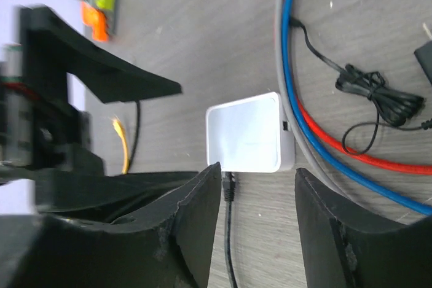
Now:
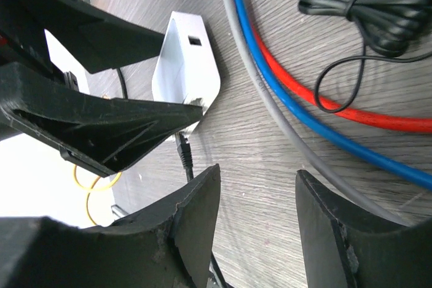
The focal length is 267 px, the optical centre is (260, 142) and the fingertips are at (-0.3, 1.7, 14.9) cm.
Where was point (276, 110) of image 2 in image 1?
[307, 149]
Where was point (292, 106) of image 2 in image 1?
[319, 148]
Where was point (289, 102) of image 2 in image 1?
[317, 145]
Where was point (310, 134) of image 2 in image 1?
[329, 169]
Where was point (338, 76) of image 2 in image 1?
[357, 132]
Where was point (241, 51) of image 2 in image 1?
[285, 105]
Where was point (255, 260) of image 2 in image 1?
[261, 274]
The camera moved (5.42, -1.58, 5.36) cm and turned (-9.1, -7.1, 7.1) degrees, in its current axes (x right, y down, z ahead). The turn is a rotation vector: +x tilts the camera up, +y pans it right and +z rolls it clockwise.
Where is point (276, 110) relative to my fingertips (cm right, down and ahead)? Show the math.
Match in image 1: (307, 149)
Lens distortion: small
With the camera's turn undone = (307, 149) rotated by (9.1, 7.1, -7.1) degrees = (341, 98)
Parallax in x = 341 − 276 = 65 px
Pixels from centre = 341 − 260 = 81 px
Depth = (focal length × move right − pixels from centre × move ahead) / parallax = (267 × 5.42 − 81 × 5.36) / 65 = (1447.14 − 434.16) / 65 = 1012.98 / 65 = 15.6 cm
Right of the camera = (x − centre x) × depth / focal length = (276 − 260) × 15.6 / 267 = 0.9 cm
Down from the camera = (y − centre y) × depth / focal length = (110 − 142) × 15.6 / 267 = -1.9 cm
From the fingertips = (right, down, depth) − fingertips = (0.9, -1.9, 15.6) − (-0.3, 1.7, 14.9) = (1.2, -3.6, 0.7) cm
Between the fingers? no
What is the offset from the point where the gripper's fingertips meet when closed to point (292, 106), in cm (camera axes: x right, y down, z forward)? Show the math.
Match in image 1: (319, 148)
Lens distortion: small
With the camera's turn undone = (319, 148) rotated by (9.1, 7.1, -7.1) degrees = (353, 95)
Parallax in x = 353 − 292 = 61 px
Pixels from centre = 353 − 260 = 93 px
Depth = (focal length × move right − pixels from centre × move ahead) / parallax = (267 × 5.42 − 93 × 5.36) / 61 = (1447.14 − 498.48) / 61 = 948.66 / 61 = 15.6 cm
Right of the camera = (x − centre x) × depth / focal length = (292 − 260) × 15.6 / 267 = 1.9 cm
Down from the camera = (y − centre y) × depth / focal length = (106 − 142) × 15.6 / 267 = -2.1 cm
From the fingertips = (right, down, depth) − fingertips = (1.9, -2.1, 15.6) − (-0.3, 1.7, 14.9) = (2.2, -3.8, 0.7) cm
Between the fingers? no
